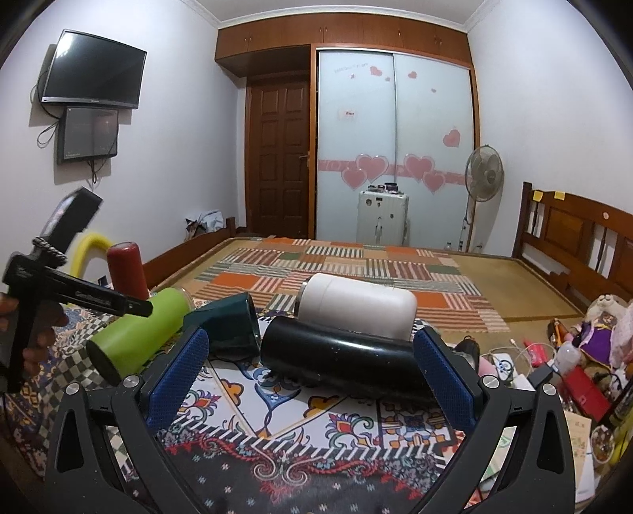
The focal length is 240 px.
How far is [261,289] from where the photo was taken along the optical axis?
841mm

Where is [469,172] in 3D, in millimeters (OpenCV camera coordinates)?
(1085, -611, 1321)

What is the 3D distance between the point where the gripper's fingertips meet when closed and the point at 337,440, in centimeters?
12.5

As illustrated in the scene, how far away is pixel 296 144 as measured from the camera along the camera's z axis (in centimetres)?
251.9

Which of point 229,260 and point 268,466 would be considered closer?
point 268,466

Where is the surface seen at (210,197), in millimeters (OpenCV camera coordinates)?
(-977, -643, 2223)

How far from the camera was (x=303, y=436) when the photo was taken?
17.2 centimetres

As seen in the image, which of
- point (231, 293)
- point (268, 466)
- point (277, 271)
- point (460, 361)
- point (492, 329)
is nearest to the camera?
point (460, 361)

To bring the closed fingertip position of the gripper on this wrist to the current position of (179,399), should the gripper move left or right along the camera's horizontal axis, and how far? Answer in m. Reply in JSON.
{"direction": "left", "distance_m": 0.052}

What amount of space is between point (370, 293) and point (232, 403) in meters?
0.185

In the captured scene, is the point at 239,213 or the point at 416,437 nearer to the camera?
the point at 416,437

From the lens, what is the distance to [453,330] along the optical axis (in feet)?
1.943

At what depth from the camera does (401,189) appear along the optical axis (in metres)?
1.954

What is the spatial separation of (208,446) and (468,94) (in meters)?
2.652

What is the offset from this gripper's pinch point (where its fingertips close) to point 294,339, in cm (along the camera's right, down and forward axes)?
(-1.5, 3.6, 9.1)

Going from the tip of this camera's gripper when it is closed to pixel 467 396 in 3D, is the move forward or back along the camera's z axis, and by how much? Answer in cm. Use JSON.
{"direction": "back", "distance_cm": 6.9}

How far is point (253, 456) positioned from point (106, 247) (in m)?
1.419

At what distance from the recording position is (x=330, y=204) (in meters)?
2.127

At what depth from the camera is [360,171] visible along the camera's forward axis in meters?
1.981

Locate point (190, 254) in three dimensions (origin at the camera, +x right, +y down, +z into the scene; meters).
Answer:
(-0.551, -0.034, 1.044)

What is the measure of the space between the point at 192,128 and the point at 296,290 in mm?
1824

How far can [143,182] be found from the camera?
1.297 m

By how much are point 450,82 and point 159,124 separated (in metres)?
2.450

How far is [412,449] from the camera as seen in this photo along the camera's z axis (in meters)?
0.149

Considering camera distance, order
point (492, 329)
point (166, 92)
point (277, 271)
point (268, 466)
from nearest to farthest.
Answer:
point (268, 466) → point (492, 329) → point (277, 271) → point (166, 92)

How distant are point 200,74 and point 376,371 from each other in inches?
99.39

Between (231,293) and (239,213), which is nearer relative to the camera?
(231,293)
